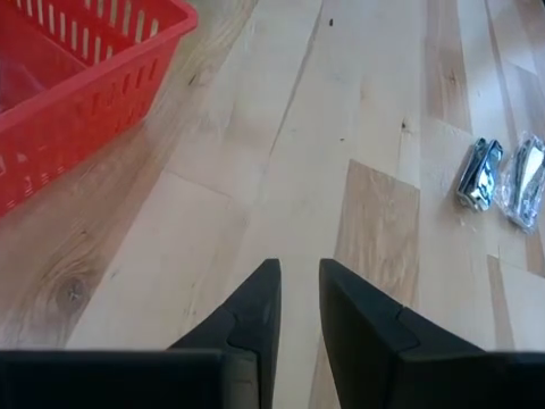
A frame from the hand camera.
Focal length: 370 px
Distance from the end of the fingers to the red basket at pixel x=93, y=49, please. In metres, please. 0.144 m
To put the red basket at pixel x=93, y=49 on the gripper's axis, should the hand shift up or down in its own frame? up
